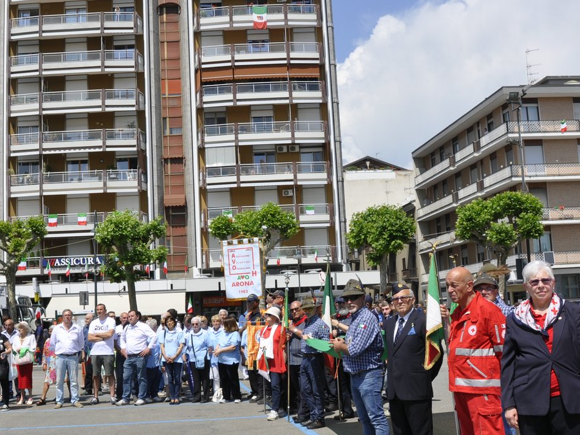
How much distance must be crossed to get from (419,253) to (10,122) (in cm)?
3920

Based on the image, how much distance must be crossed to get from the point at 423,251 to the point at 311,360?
61.3 m

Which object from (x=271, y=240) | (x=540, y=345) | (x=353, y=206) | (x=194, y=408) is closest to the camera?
(x=540, y=345)

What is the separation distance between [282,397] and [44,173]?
41195 mm

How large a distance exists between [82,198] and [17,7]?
1479cm

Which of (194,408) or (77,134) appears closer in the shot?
(194,408)

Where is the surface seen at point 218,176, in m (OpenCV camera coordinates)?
(-4.87, -2.78, 51.83)

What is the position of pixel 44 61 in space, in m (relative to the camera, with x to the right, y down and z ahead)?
(-17.04, -10.83, 52.15)

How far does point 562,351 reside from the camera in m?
5.91

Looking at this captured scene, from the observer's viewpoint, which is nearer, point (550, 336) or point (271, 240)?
point (550, 336)

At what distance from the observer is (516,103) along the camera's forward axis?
182ft

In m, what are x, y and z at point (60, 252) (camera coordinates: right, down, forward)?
(-15.31, 2.34, 50.31)

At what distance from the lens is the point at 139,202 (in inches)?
2057

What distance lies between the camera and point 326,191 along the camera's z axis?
2078 inches

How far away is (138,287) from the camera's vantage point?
48592mm

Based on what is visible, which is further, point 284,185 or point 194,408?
point 284,185

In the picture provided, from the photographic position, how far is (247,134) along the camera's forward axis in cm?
5206

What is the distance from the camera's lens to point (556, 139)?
57.1 meters

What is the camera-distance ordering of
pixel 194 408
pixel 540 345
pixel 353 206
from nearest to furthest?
pixel 540 345
pixel 194 408
pixel 353 206

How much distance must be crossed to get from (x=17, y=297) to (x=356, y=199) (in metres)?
38.1

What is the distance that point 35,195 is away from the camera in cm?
5091

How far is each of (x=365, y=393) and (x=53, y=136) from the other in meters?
46.9

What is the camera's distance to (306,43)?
53370mm
